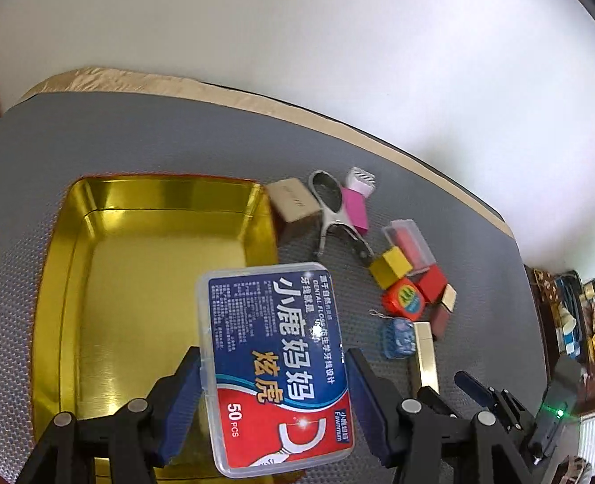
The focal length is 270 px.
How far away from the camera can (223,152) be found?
1.047 ft

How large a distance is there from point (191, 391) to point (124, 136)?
1.086 ft

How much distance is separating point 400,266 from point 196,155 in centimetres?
26.3

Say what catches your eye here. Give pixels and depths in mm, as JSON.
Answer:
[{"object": "floss box", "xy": [274, 363], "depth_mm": 98}]

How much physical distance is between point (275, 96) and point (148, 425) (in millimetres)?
514

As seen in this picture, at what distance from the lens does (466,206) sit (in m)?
0.515

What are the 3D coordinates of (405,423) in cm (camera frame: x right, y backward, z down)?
(3.6, -6.7, 5.5)

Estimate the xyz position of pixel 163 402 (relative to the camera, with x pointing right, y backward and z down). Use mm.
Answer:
(-43, -69, 51)

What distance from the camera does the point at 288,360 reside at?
0.325 ft

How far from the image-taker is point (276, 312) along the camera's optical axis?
0.350ft

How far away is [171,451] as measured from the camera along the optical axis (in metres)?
0.059

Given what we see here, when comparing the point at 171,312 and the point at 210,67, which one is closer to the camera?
the point at 171,312

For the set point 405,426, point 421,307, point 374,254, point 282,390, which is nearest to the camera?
point 405,426

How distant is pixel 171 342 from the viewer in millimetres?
182

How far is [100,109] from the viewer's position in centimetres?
29.5

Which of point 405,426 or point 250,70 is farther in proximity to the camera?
point 250,70

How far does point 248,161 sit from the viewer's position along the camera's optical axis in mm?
325

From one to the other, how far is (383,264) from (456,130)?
410mm
